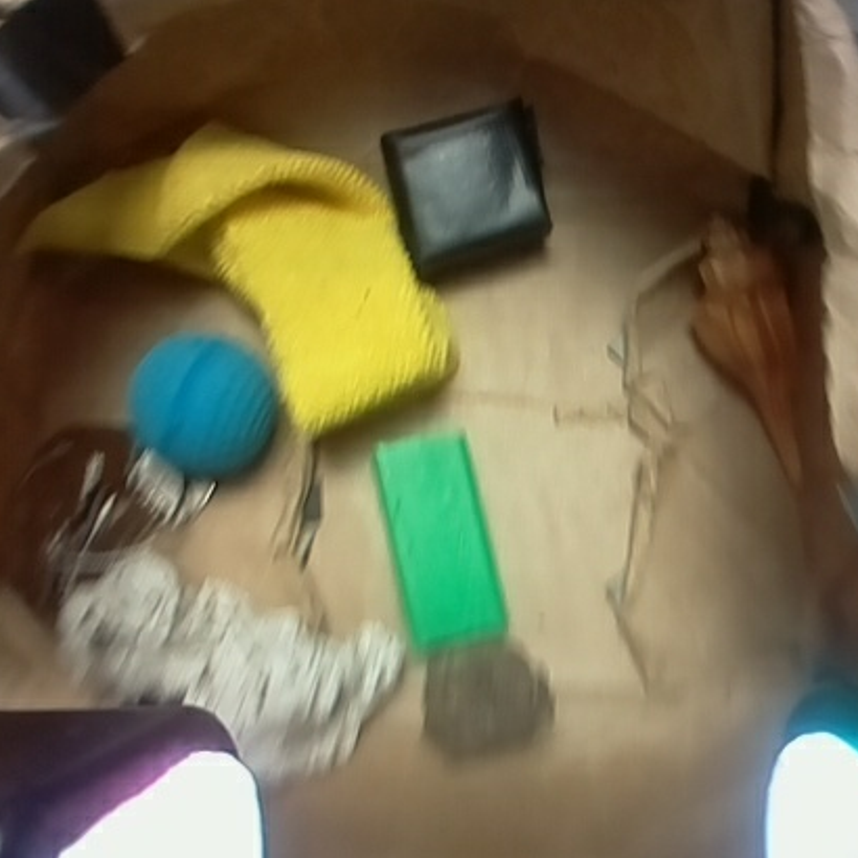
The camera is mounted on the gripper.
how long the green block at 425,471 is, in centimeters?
around 6.1 cm

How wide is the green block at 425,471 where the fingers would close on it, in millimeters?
around 28 mm

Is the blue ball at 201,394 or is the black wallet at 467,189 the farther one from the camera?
the black wallet

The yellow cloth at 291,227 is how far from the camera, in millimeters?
around 206 mm

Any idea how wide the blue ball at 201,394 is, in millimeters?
around 40 mm

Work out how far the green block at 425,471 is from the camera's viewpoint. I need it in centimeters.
around 20.7 cm

